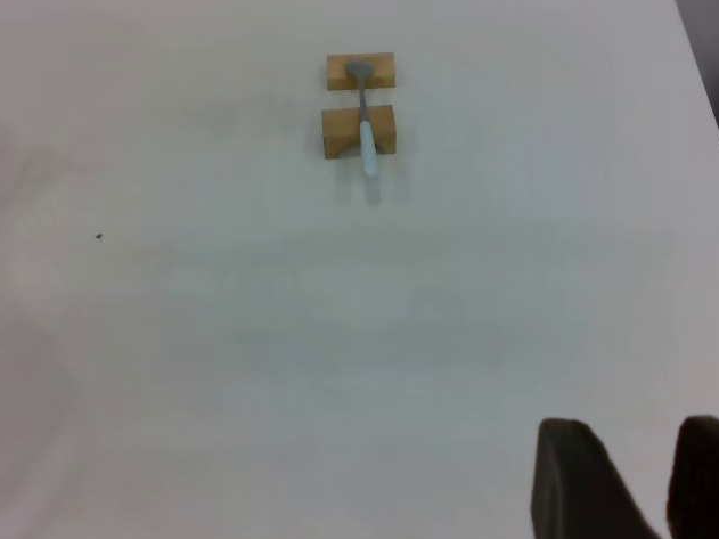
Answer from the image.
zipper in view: false
the spoon near (x=366, y=128) → pixel (x=250, y=311) length (inches): 6.8
more remote of pixel (x=524, y=468) and pixel (x=344, y=156): pixel (x=344, y=156)
